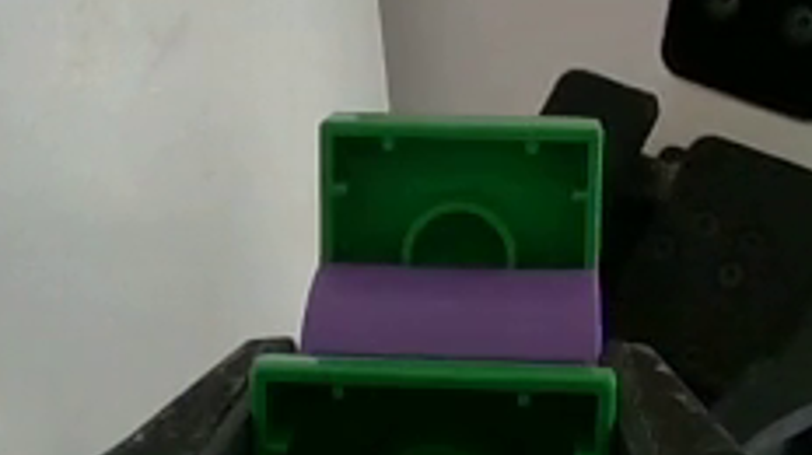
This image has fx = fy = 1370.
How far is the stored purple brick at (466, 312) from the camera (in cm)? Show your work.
Actual size ≈ 2.8 cm
Opposite edges: (310, 308), (600, 317)
Size in pixels = sqrt((600 - 310)^2 + (317 - 308)^2) = 290 px
Distance from the camera = focal length * actual size / size in pixels = 1370 * 2.8 / 290 = 13.2 cm
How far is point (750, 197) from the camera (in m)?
0.28
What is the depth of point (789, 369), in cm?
22.6
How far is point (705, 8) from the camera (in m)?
0.30
